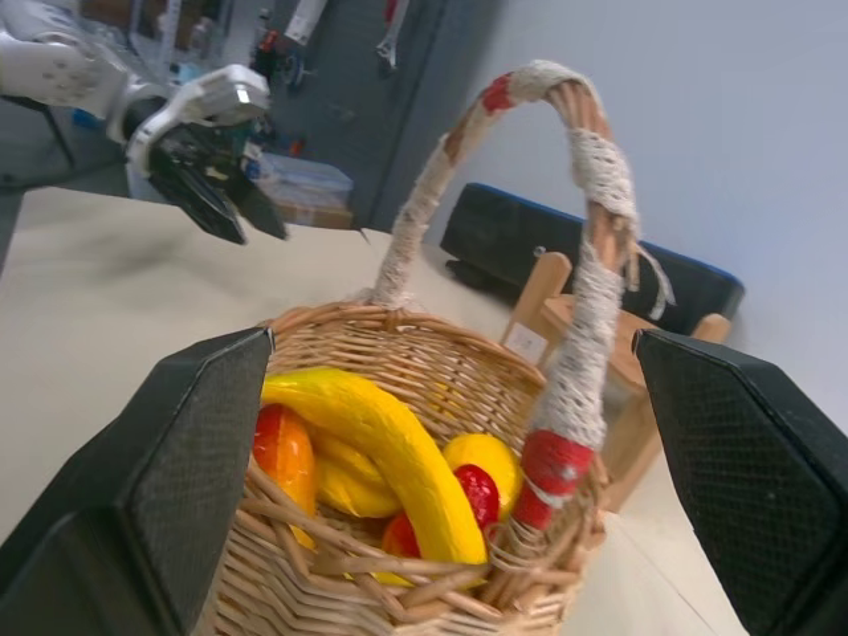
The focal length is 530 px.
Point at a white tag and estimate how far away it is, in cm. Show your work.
Pixel: (522, 341)
Edge pixels: (508, 332), (542, 353)
Apparent size = sqrt((542 - 508)^2 + (353 - 332)^2) = 40 px
Real size ≈ 4.1 cm
Depth = focal length * real size / apparent size = 530 * 4.1 / 40 = 54.3 cm
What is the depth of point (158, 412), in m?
0.06
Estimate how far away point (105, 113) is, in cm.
40.9
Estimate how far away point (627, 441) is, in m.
0.41
